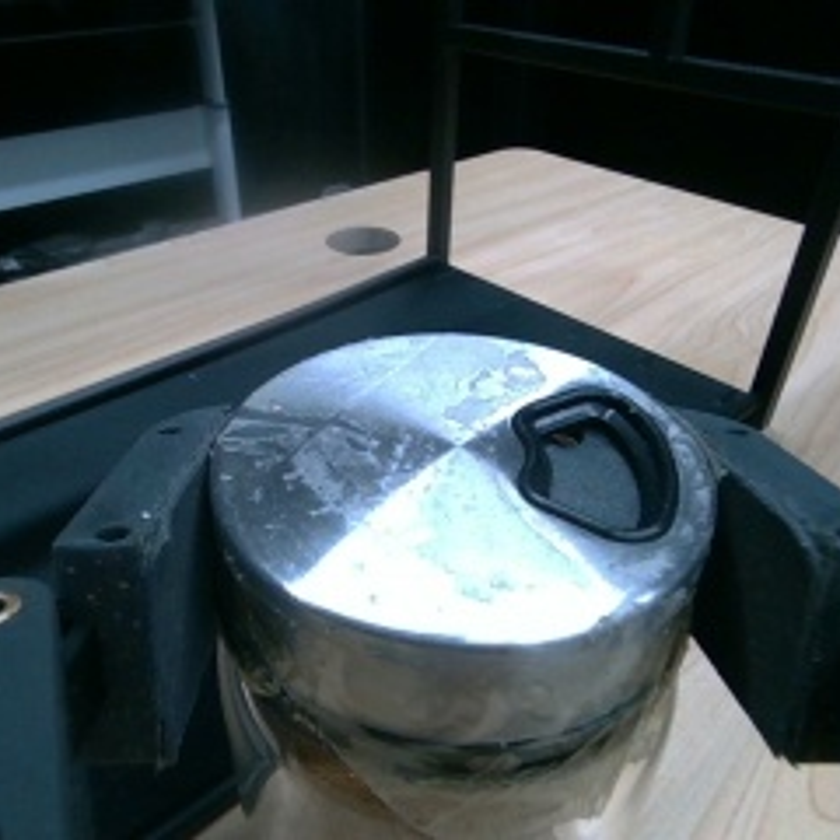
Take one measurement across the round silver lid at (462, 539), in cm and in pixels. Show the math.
Physical span ≈ 4.8 cm
Endpoints: (222, 539), (708, 539)
Span in the image = 708 − 222 = 486 px
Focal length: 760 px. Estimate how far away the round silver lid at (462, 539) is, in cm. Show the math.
Distance = focal length × physical span ÷ span in the image = 760 × 4.8 ÷ 486 = 7.5 cm
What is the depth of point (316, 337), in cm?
32.0
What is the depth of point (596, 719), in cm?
7.2
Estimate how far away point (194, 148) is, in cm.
178.6
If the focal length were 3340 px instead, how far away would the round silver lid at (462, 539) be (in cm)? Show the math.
Distance = focal length × physical span ÷ span in the image = 3340 × 4.8 ÷ 486 = 33.0 cm
